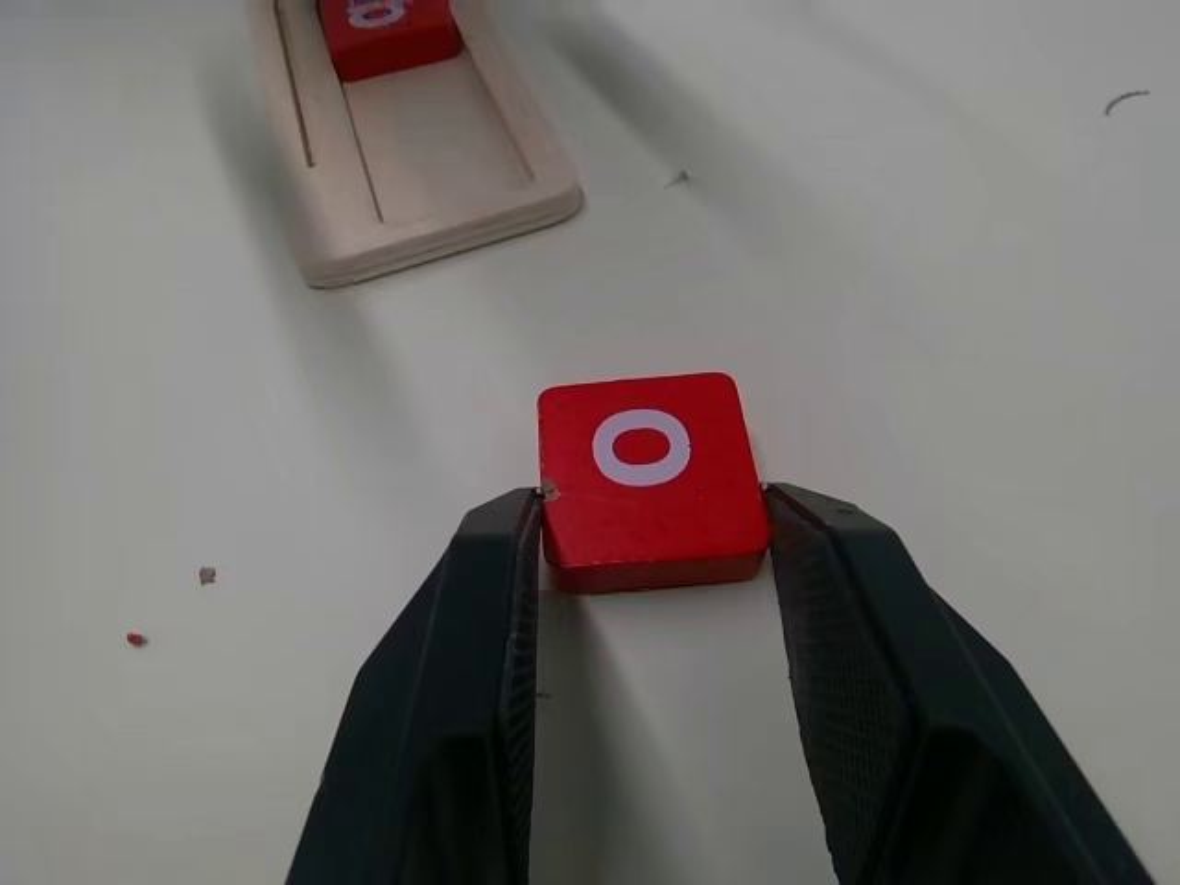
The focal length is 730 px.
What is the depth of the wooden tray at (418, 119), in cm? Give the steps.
True size: about 5.7 cm
Opposite edges: (281, 145), (530, 98)
Size in pixels = sqrt((530 - 281)^2 + (145 - 98)^2) = 253 px
Depth = focal length * true size / size in pixels = 730 * 5.7 / 253 = 16.4 cm
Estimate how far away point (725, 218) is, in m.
0.154
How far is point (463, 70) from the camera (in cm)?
17.5
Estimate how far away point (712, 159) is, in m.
0.165
